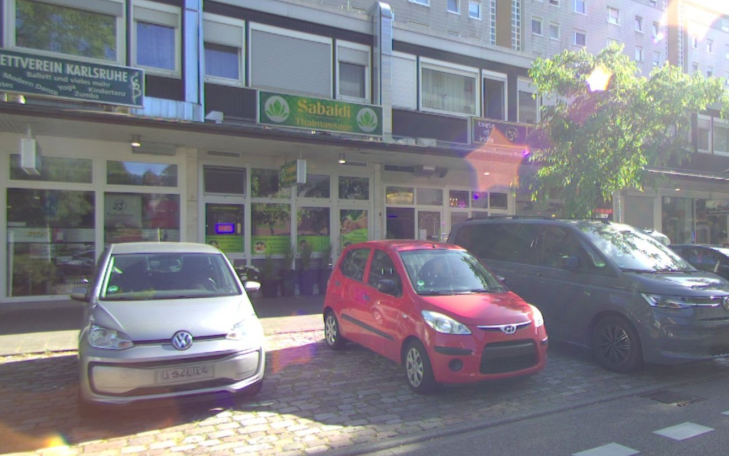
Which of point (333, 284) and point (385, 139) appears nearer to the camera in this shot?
point (333, 284)

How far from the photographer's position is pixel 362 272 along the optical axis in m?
6.97

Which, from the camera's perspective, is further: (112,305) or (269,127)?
(269,127)

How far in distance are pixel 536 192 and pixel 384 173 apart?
5.90 metres

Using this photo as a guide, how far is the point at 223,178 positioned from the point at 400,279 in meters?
9.63

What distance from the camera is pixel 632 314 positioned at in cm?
614

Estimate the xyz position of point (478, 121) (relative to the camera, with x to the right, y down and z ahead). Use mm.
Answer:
(2966, -2655, 13934)

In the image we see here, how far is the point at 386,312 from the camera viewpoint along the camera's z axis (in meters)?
6.09

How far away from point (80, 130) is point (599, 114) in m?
10.2

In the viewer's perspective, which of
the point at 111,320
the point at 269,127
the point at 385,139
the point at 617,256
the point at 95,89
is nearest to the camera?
the point at 111,320

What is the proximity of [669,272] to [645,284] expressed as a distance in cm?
54

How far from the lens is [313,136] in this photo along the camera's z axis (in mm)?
11925

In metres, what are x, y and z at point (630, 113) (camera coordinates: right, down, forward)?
(4.64, -1.92, 9.07)

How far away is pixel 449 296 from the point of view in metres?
5.74

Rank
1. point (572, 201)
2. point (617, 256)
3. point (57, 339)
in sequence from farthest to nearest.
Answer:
point (572, 201) → point (57, 339) → point (617, 256)

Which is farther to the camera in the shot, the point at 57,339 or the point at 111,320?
the point at 57,339

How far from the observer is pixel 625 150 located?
1001 cm

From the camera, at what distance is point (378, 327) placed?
6.29 metres

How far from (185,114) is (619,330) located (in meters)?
9.97

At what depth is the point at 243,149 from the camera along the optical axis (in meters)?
13.5

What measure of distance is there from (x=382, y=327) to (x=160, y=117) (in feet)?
21.8

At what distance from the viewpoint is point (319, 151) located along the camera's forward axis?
1394 cm

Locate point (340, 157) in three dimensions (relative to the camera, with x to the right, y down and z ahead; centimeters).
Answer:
(-56, -168, 1368)
